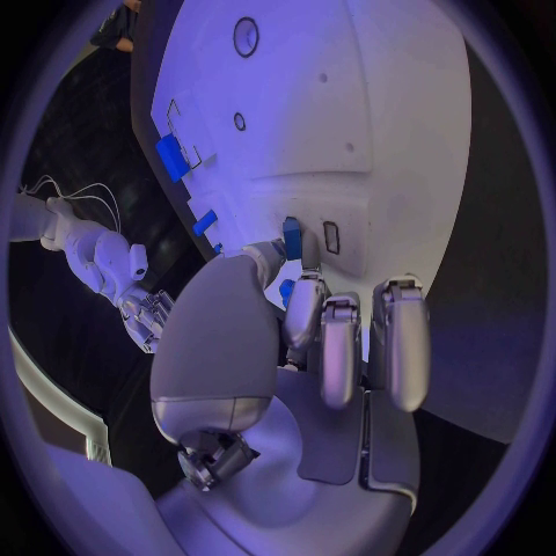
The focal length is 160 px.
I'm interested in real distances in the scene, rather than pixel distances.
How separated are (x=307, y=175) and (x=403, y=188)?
64 mm

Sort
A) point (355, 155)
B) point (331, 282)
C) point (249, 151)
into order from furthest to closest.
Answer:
point (331, 282) > point (249, 151) > point (355, 155)

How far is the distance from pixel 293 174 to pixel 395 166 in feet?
0.231

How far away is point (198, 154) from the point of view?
0.443 ft

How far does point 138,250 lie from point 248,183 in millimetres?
249

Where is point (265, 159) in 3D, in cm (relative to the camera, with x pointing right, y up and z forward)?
(-1.1, 7.2, 10.7)

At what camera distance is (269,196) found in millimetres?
132

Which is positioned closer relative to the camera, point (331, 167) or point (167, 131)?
point (331, 167)

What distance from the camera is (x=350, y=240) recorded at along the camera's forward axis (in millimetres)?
106

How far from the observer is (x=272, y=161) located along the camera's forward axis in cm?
10.5

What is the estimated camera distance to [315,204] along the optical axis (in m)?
0.106

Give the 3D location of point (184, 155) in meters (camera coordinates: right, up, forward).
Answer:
(-0.124, 0.128, 0.161)

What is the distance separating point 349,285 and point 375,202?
0.245ft

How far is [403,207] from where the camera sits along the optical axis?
0.072 m

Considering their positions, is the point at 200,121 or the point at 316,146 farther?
the point at 200,121

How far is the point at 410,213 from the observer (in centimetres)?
7.1

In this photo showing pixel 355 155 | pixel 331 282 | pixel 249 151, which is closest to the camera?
pixel 355 155

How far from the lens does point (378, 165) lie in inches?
2.69

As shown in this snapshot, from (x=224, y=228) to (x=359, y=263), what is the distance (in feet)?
0.673

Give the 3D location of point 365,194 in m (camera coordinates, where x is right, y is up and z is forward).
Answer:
(0.052, 0.041, 0.084)

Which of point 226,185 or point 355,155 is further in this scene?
point 226,185

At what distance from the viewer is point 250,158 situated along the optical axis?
0.377 ft
